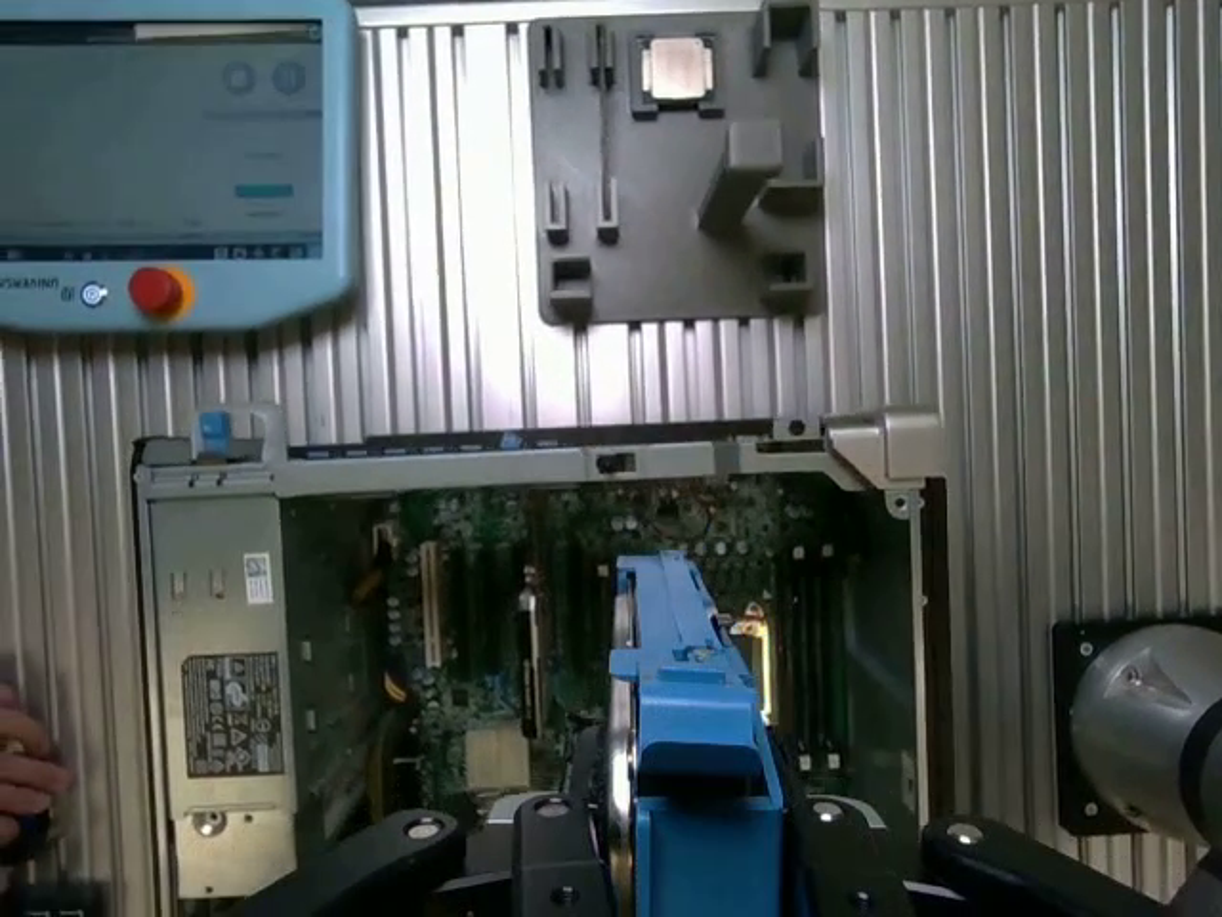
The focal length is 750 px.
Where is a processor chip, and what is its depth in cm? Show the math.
Pixel: (671, 71)
Opposite edges: (642, 69), (711, 69)
Apparent span = 711 - 642 = 69 px
Actual span: about 4.8 cm
Distance = focal length * actual span / apparent span = 750 * 4.8 / 69 = 52.2 cm
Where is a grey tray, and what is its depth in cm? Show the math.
Pixel: (652, 249)
Opposite edges: (536, 166), (820, 158)
Apparent span = sqrt((820 - 536)^2 + (166 - 158)^2) = 284 px
Actual span: about 19.9 cm
Distance = focal length * actual span / apparent span = 750 * 19.9 / 284 = 52.6 cm
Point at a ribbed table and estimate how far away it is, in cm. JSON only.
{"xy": [1033, 230], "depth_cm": 54.9}
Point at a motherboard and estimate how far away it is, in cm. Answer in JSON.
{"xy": [476, 610], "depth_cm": 53.1}
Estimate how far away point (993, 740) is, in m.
0.56
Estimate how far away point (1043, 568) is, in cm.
55.6
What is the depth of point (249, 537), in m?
0.38
